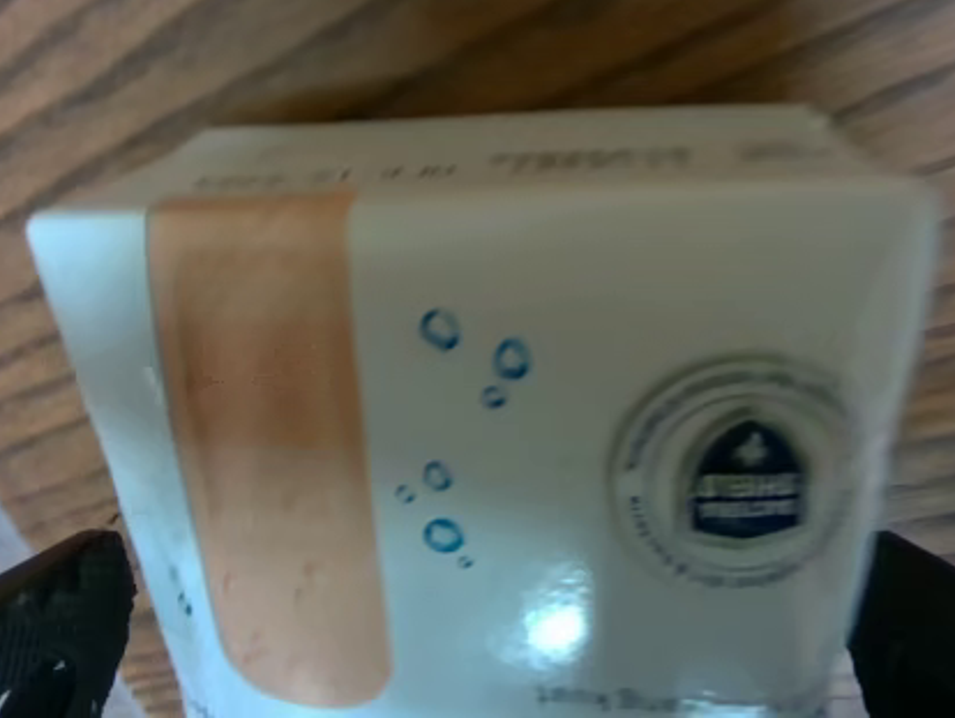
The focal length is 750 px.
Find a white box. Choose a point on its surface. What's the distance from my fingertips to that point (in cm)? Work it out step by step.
Where the fingertips would meet: pixel (473, 574), depth ≈ 9.5 cm
White box: pixel (494, 352), depth ≈ 6.2 cm
Ahead = object depth - fingertip depth = 6.2 - 9.5 = -3.3 cm
Right of the fingertips ≈ 0.2 cm
Down from the fingertips ≈ -3.1 cm
Straight-line distance = sqrt(ahead^2 + right^2 + down^2) = sqrt((-3.3)^2 + 0.2^2 + (-3.1)^2) = 4.5 cm
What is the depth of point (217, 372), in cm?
6.7
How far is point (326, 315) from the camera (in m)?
0.063
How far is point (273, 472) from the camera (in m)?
0.069
